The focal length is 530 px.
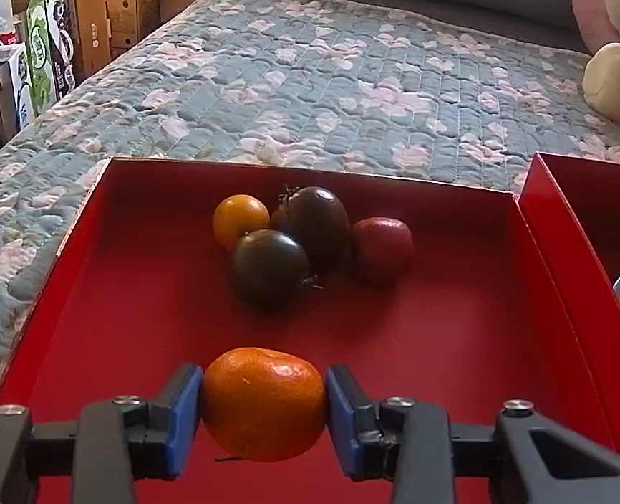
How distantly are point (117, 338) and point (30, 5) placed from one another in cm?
128.3

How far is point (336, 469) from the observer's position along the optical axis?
0.638 feet

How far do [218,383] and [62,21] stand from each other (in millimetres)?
1527

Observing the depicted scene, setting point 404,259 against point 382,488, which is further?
point 404,259

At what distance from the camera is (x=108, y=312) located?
0.236 m

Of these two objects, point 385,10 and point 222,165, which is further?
point 385,10

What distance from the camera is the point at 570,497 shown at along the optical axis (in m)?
0.066

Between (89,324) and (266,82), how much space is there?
0.288 m

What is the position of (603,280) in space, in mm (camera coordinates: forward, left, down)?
(205, -127, 12)

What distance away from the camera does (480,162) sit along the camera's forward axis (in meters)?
0.385

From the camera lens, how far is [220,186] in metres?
0.296

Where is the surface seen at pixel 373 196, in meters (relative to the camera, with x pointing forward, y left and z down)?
(0.301, -0.036, -0.031)

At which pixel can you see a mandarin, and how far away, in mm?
(263, 404), 129 mm

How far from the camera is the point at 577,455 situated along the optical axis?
0.266 feet

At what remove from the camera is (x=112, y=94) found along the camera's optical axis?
408mm

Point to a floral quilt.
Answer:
[301,74]

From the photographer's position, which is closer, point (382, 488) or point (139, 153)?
point (382, 488)

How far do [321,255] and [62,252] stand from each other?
0.123m

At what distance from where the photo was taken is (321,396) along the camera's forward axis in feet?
0.440
